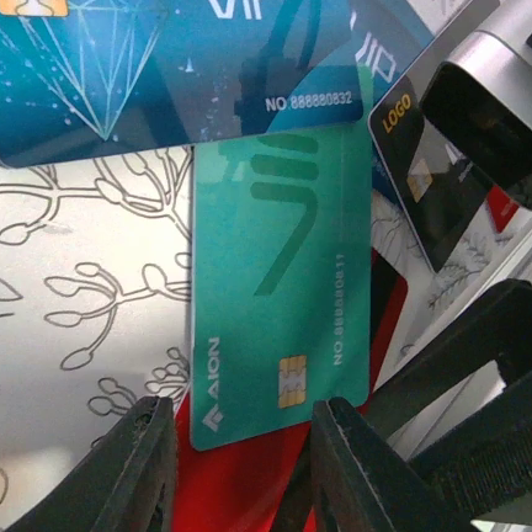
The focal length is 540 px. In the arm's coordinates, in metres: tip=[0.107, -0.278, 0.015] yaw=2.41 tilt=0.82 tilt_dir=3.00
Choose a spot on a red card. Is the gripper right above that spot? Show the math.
Red card: pixel (253, 483)
Spot straight below the gripper: (206, 411)
Offset right in the picture ≈ 0.012 m
Offset up in the picture ≈ -0.018 m
Picture right, in the arm's axes = (cos(yaw), sin(yaw)) = (cos(2.41), sin(2.41)) = (-0.744, 0.668)
Picture up, in the arm's axes = (-sin(yaw), cos(yaw)) = (-0.668, -0.744)
Move = offset right · picture right + offset up · picture up = 0.012 · (-0.744, 0.668) + (-0.018) · (-0.668, -0.744) = (0.003, 0.021) m
New position = tip + move = (0.107, -0.278) + (0.003, 0.021) = (0.110, -0.257) m
Length of the move = √(0.003² + 0.021²) = 0.021 m
Lined up (within 0.02 m)? 0.021 ≥ 0.02, so no
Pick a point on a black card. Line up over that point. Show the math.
Black card: pixel (437, 175)
Spot straight below the gripper: (206, 411)
Offset right in the picture ≈ 0.083 m
Offset up in the picture ≈ 0.049 m
Picture right, in the arm's axes = (cos(yaw), sin(yaw)) = (cos(2.41), sin(2.41)) = (-0.744, 0.668)
Picture up, in the arm's axes = (-sin(yaw), cos(yaw)) = (-0.668, -0.744)
Move = offset right · picture right + offset up · picture up = 0.083 · (-0.744, 0.668) + 0.049 · (-0.668, -0.744) = (-0.094, 0.019) m
New position = tip + move = (0.107, -0.278) + (-0.094, 0.019) = (0.013, -0.259) m
Length of the move = √((-0.094)² + 0.019²) = 0.096 m
Lined up before moving (within 0.02 m)? 0.096 ≥ 0.02, so no
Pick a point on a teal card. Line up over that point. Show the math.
Teal card: pixel (277, 298)
Spot straight below the gripper: (206, 411)
Offset right in the picture ≈ 0.019 m
Offset up in the picture ≈ 0.020 m
Picture right, in the arm's axes = (cos(yaw), sin(yaw)) = (cos(2.41), sin(2.41)) = (-0.744, 0.668)
Picture up, in the arm's axes = (-sin(yaw), cos(yaw)) = (-0.668, -0.744)
Move = offset right · picture right + offset up · picture up = 0.019 · (-0.744, 0.668) + 0.020 · (-0.668, -0.744) = (-0.027, -0.002) m
New position = tip + move = (0.107, -0.278) + (-0.027, -0.002) = (0.080, -0.280) m
Length of the move = √((-0.027)² + (-0.002)²) = 0.027 m
Lined up before moving (within 0.02 m)? 0.027 ≥ 0.02, so no
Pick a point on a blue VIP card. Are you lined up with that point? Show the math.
Blue VIP card: pixel (166, 40)
Spot straight below the gripper: (206, 411)
Offset right in the picture ≈ -0.008 m
Offset up in the picture ≈ 0.070 m
Picture right, in the arm's axes = (cos(yaw), sin(yaw)) = (cos(2.41), sin(2.41)) = (-0.744, 0.668)
Picture up, in the arm's axes = (-sin(yaw), cos(yaw)) = (-0.668, -0.744)
Move = offset right · picture right + offset up · picture up = -0.008 · (-0.744, 0.668) + 0.070 · (-0.668, -0.744) = (-0.041, -0.057) m
New position = tip + move = (0.107, -0.278) + (-0.041, -0.057) = (0.066, -0.335) m
Length of the move = √((-0.041)² + (-0.057)²) = 0.070 m
Lined up (within 0.02 m)? 0.070 ≥ 0.02, so no
